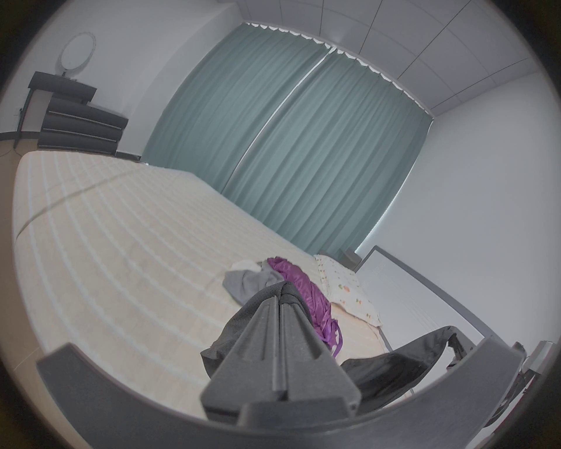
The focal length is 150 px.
Q1. 7.9 feet: is the surface at [362, 263] farther than that from the camera? Write 1 for yes and 0 for no.
A1. 0

Q2. Need depth of the surface at [318, 201] from the camera. In feet, please.
A2. Roughly 5.3 feet.

Q3. How far from the camera would you say the surface at [351, 204] is, in feet?
A3. Roughly 5.3 feet.

Q4. Work out how far the surface at [173, 265] is from the camera's viewpoint. In feet, please.
A4. Roughly 1.3 feet.

Q5. is the surface at [161, 242] more distant from the lens than the surface at [282, 260]
Write 1 for yes and 0 for no.
A5. 0

